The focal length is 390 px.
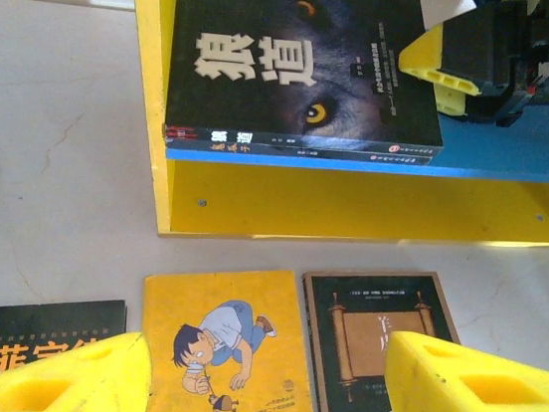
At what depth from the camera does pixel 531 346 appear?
0.41m

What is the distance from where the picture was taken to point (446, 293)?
1.403 ft

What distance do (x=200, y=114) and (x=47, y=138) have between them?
0.865 ft

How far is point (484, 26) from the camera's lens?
0.916 feet

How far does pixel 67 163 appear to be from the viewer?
421 millimetres

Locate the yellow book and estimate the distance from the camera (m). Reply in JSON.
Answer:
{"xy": [222, 351], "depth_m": 0.339}

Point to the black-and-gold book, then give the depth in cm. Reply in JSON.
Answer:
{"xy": [33, 341], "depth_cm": 30.9}

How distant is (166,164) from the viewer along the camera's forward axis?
0.30 meters

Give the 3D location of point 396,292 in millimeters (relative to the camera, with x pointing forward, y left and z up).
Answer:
(402, -124, -88)

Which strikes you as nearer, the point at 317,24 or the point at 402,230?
the point at 317,24

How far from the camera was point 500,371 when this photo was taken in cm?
7.1

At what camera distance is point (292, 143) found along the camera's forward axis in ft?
0.94

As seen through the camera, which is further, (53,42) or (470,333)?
(53,42)

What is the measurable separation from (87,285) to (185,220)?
11.1 cm

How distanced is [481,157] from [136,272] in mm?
329

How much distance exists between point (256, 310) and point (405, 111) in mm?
216

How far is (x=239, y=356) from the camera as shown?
13.33 inches

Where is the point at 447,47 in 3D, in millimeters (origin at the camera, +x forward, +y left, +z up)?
(288, -126, 116)

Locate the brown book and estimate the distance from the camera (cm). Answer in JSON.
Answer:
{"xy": [376, 341], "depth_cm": 37.0}
